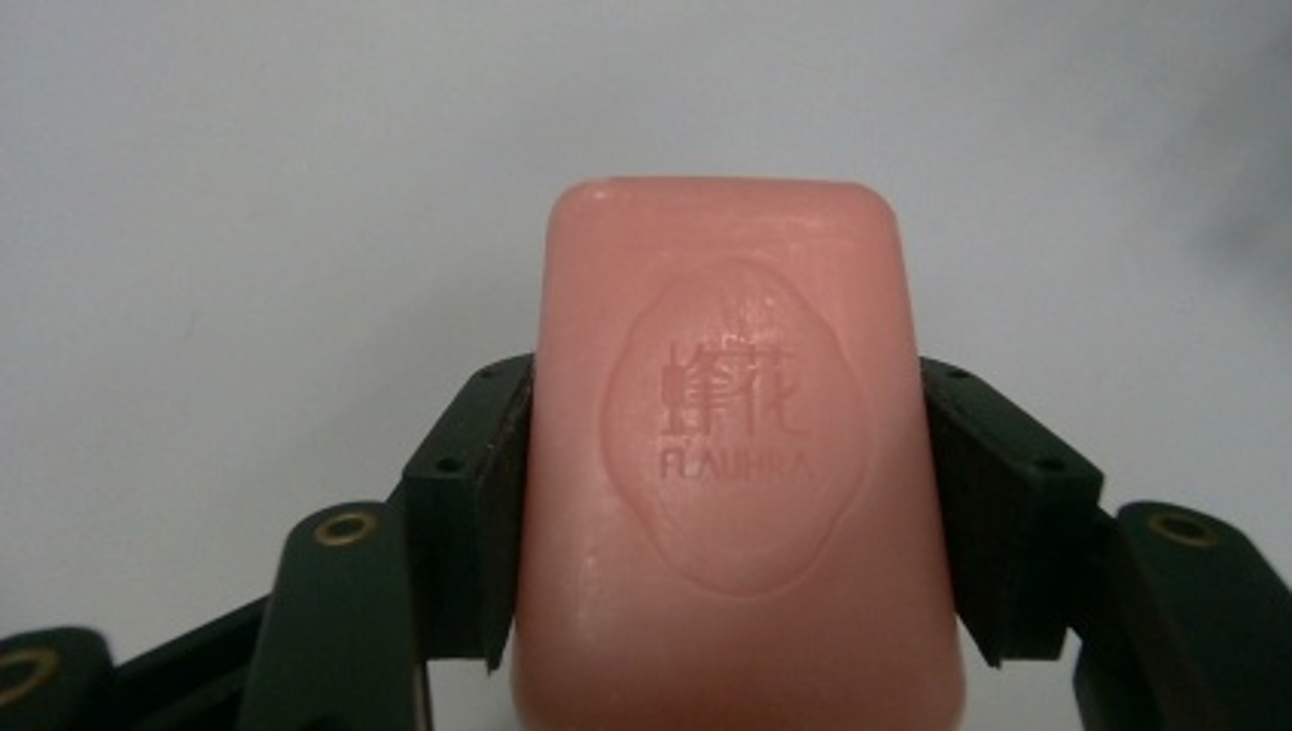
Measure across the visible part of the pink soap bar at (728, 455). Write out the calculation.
Physical span ~ 4.5 cm
Opposite edges: (531, 455), (927, 455)
Span in the image = 927 - 531 = 396 px
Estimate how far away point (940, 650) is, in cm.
6.9
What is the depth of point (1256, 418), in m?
0.155
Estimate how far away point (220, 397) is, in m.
0.158
